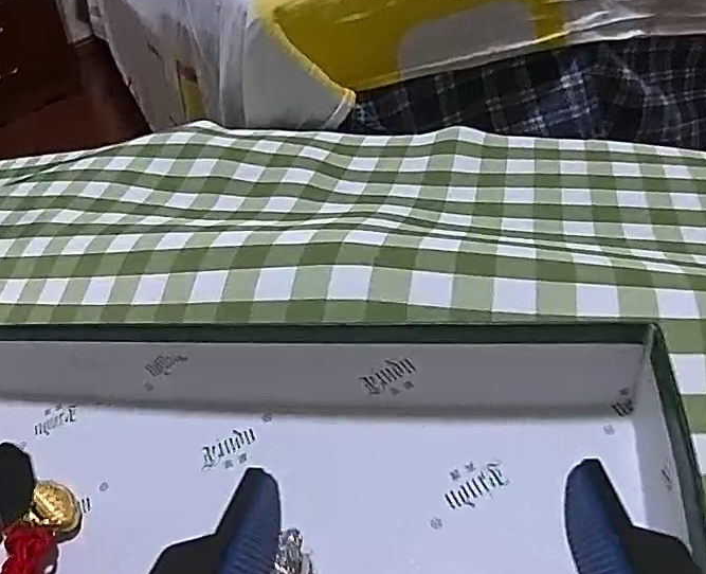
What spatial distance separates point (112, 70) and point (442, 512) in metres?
2.176

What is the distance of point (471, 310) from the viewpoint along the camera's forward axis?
0.711ft

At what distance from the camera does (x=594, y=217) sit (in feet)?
0.970

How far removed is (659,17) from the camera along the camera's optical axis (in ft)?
1.537

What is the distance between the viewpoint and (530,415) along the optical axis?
189mm

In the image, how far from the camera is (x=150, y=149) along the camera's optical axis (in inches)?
14.81

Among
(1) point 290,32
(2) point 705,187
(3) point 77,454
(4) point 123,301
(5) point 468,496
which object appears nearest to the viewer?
(5) point 468,496

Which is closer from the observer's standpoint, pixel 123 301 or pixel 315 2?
pixel 123 301

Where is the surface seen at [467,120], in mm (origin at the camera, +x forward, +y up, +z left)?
(446, 119, -79)

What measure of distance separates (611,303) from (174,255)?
0.174m

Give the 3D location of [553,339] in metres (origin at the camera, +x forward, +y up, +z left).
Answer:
(0.174, -0.014, -0.055)

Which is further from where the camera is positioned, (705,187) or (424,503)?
(705,187)

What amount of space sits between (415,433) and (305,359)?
0.040 meters

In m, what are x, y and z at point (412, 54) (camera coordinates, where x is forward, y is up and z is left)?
(0.408, 0.153, -0.037)

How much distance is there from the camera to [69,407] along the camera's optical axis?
0.726 feet

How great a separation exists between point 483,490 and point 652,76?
17.76 inches

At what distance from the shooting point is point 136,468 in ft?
0.646

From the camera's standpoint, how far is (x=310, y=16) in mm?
373

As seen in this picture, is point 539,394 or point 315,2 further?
point 315,2

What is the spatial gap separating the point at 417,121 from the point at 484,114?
5.5cm

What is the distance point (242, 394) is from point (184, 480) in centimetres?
3.4

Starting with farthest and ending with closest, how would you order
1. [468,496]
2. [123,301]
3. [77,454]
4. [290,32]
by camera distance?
[290,32] → [123,301] → [77,454] → [468,496]

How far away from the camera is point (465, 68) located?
42.5cm
